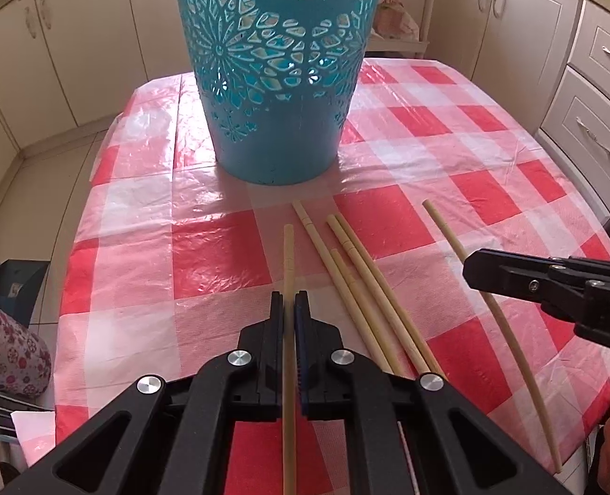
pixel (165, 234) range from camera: 0.17 metres
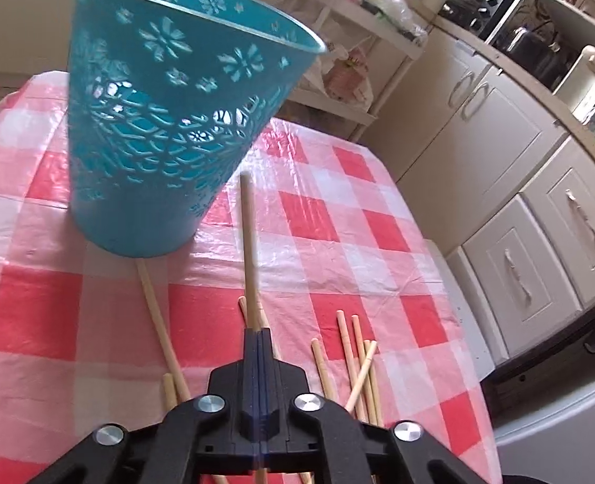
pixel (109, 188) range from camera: 0.14 metres
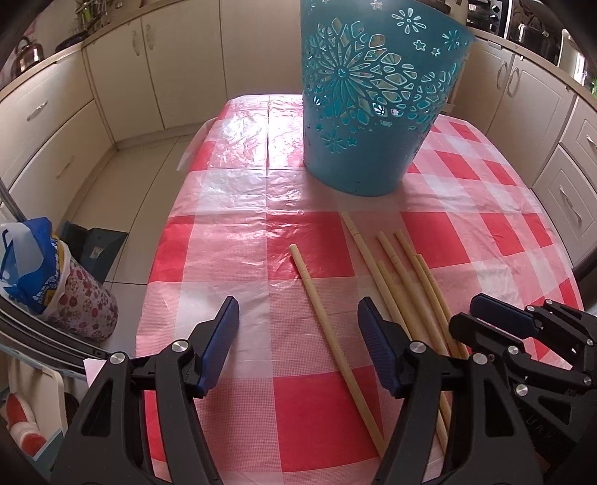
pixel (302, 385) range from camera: 0.10 metres
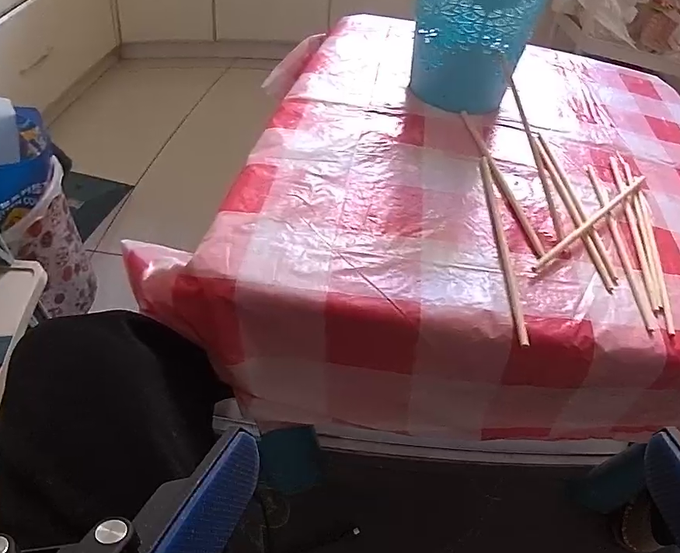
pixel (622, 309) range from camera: 0.28 metres
